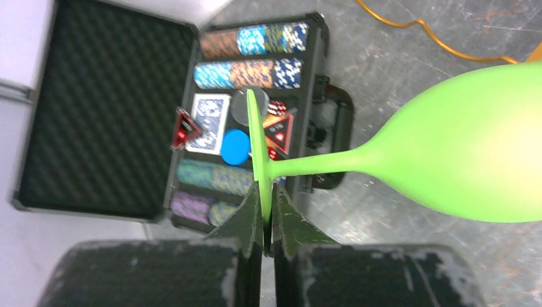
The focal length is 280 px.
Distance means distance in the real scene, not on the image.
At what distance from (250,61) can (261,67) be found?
2.5 cm

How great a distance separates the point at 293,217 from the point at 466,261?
1.079 ft

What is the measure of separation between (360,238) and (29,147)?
19.07 inches

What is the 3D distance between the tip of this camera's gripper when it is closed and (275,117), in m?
0.240

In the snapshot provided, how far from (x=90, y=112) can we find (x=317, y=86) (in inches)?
13.65

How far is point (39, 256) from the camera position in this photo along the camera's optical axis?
425 mm

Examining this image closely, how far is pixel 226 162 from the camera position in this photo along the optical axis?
400mm

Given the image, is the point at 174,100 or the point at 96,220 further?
the point at 96,220

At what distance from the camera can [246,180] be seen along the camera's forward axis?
0.368m

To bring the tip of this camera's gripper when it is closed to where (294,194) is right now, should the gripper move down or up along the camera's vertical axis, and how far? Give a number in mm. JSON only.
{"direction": "down", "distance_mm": 32}

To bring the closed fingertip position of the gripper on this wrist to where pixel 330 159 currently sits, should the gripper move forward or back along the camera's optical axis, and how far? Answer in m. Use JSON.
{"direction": "back", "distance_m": 0.020}

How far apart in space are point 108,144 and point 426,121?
0.453 metres

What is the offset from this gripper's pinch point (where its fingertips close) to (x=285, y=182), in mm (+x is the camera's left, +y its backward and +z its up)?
(-15, -207, -18)

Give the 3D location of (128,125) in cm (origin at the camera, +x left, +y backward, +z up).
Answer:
(23.6, -44.2, 4.6)

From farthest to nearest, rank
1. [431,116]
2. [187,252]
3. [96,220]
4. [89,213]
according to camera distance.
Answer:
[96,220] > [89,213] > [431,116] > [187,252]

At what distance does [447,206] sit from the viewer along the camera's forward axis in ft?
0.410

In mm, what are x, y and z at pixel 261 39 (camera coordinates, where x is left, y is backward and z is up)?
(19, -391, 163)

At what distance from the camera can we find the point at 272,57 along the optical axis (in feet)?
1.277

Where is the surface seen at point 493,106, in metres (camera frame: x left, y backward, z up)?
(-0.090, -0.113, 0.020)

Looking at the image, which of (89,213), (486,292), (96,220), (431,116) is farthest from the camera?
(96,220)

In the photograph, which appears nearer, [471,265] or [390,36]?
[471,265]

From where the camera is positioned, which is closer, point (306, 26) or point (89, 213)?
point (306, 26)

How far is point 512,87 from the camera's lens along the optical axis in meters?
0.115

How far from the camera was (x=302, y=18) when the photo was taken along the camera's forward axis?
1.244 feet

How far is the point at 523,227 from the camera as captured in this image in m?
0.303

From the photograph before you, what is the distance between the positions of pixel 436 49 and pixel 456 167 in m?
0.315

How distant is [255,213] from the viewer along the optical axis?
0.324ft
